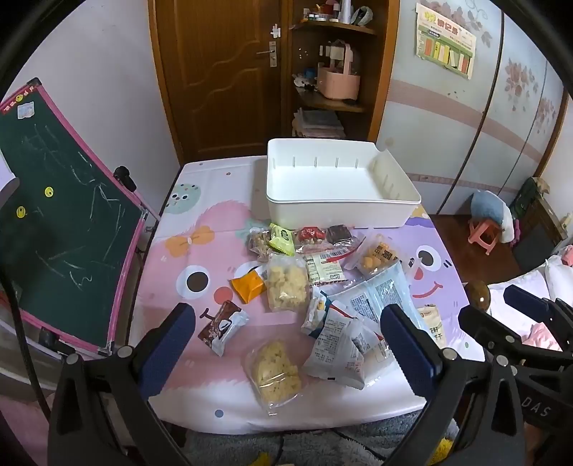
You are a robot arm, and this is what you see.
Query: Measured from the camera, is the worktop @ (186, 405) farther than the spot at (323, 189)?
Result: no
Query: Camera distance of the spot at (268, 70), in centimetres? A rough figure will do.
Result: 111cm
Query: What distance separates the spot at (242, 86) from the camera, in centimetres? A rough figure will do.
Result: 119cm
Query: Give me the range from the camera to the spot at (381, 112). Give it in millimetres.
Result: 806mm
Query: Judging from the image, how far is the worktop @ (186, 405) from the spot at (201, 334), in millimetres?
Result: 121mm
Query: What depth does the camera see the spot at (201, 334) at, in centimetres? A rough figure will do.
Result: 31cm
